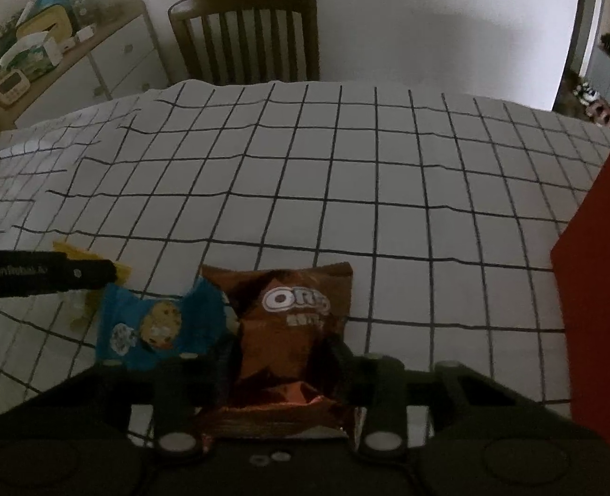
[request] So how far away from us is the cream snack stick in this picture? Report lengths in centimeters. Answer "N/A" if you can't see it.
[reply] N/A
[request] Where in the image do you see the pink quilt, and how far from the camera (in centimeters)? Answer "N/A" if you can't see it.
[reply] N/A
[request] Point to the brown Oreo bag, then give the depth in centimeters. Answer "N/A" if you can't see it.
[reply] (294, 330), 13.3 cm
[request] Point to a cluttered sideboard, then give the depth in centimeters. Answer "N/A" if you can't see it.
[reply] (55, 57), 55.3 cm
[request] Locate a blue cookie packet and estimate the distance from the camera (centimeters). Answer "N/A" if you can't see it.
[reply] (158, 320), 17.2 cm
[request] At which pixel can you see a wooden chair, and how far away, in centimeters? Answer "N/A" if you can't see it.
[reply] (247, 33), 84.2 cm
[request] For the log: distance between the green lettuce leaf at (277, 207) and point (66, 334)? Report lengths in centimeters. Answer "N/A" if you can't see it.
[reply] N/A
